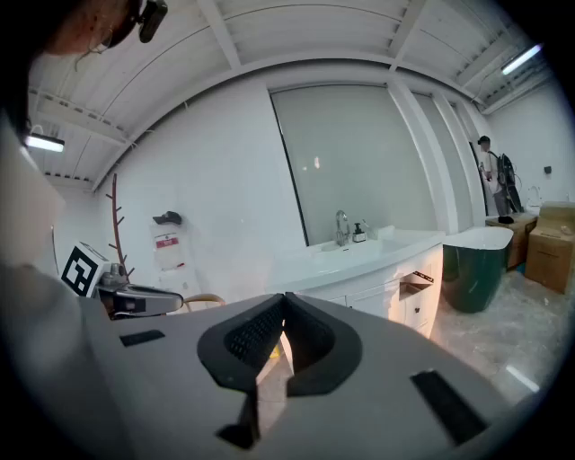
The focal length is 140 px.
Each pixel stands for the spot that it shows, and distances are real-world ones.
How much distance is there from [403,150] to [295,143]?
1230mm

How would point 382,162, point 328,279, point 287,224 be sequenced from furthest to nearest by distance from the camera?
1. point 382,162
2. point 287,224
3. point 328,279

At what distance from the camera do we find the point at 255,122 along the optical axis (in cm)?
105.1

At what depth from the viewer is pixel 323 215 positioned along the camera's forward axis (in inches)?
45.51

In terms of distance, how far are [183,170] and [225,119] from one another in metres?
0.650

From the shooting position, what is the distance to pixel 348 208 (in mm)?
1146

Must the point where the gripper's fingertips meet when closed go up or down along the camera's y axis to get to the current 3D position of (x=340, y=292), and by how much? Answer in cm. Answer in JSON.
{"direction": "down", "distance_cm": 24.2}

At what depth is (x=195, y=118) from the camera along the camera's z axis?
1097 mm

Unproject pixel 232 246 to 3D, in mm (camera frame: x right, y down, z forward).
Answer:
(-455, 155, 1056)

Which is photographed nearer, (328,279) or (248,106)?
(328,279)

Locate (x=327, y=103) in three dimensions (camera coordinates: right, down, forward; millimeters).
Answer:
(436, -1369, 1155)

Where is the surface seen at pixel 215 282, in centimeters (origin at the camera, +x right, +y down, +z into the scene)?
(-64.1, 48.4, 106.5)

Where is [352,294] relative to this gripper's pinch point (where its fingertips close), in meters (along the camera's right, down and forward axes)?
(0.307, 0.256, 0.451)

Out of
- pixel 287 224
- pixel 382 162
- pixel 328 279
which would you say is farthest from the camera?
pixel 382 162

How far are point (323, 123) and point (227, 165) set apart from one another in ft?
3.393

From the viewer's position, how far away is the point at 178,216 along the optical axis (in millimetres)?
1047

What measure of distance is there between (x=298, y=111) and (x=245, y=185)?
39.06 inches

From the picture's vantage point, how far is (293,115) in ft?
3.833

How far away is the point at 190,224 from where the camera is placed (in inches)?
42.68

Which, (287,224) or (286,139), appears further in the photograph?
(286,139)

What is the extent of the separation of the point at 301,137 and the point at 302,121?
0.207m

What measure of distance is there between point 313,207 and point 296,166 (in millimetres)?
400

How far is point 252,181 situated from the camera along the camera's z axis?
1048mm

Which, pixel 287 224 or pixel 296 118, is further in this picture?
pixel 296 118

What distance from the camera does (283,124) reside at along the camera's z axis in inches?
46.17

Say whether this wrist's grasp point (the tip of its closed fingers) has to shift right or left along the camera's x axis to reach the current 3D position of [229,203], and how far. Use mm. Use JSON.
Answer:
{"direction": "left", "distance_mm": 475}

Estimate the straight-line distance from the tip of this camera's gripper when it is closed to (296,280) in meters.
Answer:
0.498
